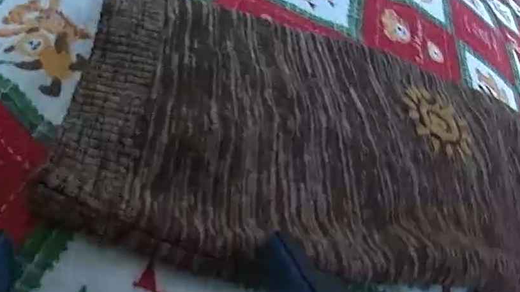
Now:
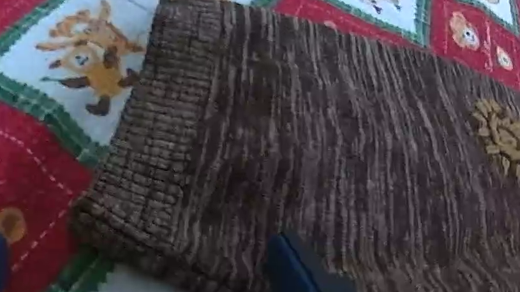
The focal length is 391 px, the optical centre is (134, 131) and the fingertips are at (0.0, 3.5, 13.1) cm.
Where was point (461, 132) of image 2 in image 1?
[392, 115]
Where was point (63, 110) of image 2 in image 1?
[18, 90]
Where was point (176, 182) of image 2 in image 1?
[127, 154]
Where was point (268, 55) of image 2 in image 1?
[208, 43]
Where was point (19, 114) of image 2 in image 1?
out of view
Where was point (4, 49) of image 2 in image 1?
out of view
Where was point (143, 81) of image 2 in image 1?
[93, 65]
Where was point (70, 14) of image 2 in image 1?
[21, 3]
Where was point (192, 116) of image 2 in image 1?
[139, 96]
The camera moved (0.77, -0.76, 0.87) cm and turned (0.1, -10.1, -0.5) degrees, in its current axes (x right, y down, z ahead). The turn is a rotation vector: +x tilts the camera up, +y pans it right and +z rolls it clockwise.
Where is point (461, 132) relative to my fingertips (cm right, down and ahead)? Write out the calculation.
Same point in image 1: (392, 115)
Lens distortion: too large to triangulate
Depth by eye ≈ 13.8 cm
Right of the camera ≈ 15.6 cm
Down from the camera ≈ 0.0 cm
From the fingertips = (right, down, depth) - fingertips = (15.6, 0.0, 13.8) - (0.0, 3.5, 13.1) = (15.6, -3.5, 0.7) cm
Between the fingers? no
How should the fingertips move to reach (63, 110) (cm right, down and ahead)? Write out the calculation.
Same point in image 1: (18, 90)
Lens distortion: too large to triangulate
Depth by eye ≈ 14.5 cm
Right of the camera = (x - centre x) * depth / focal length = (63 - 134) * 14.5 / 391 = -2.6 cm
Down from the camera = (y - centre y) * depth / focal length = (110 - 131) * 14.5 / 391 = -0.8 cm
From the fingertips = (right, down, depth) - fingertips = (-2.6, -0.8, 14.5) - (0.0, 3.5, 13.1) = (-2.6, -4.3, 1.4) cm
Between the fingers? no
